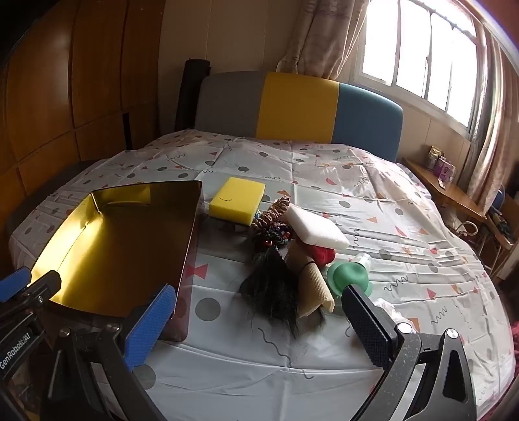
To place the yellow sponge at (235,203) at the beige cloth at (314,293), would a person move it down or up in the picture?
Down.
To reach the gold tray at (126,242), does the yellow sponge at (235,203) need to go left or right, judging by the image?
Left.
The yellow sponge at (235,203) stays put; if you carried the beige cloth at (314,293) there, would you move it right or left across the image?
Left.
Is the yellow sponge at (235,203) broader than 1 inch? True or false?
True.
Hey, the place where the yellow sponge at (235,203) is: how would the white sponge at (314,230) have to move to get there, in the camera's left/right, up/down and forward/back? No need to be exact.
4 inches to the left / 2 inches up / 3 inches forward.
